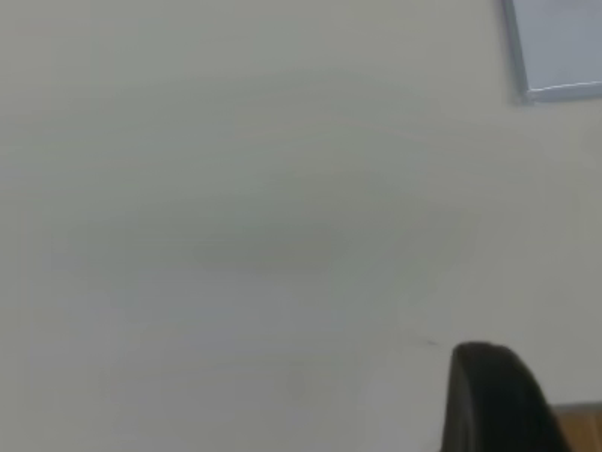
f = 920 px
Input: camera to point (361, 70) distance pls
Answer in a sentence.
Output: In this image, the depth of point (361, 70) is roughly 54.7 centimeters.
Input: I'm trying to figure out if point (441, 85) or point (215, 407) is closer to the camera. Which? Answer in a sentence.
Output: Between point (215, 407) and point (441, 85), the nearer to the camera turns out to be point (215, 407).
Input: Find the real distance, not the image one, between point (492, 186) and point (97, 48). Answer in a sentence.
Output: The actual distance between point (492, 186) and point (97, 48) is close to 24.6 centimeters.
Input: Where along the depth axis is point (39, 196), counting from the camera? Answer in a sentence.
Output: The camera depth at point (39, 196) is 50.9 centimeters.
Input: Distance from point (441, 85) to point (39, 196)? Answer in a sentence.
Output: Between point (39, 196) and point (441, 85), the distance is 24.0 centimeters.
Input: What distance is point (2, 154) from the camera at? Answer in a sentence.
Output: The camera is separated from point (2, 154) by 51.9 centimeters.
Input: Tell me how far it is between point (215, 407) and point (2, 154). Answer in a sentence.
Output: Point (2, 154) lies at a distance from point (215, 407) of about 19.2 centimeters.
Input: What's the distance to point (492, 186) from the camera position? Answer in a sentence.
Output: Measured from the camera, point (492, 186) is 51.9 centimeters away.
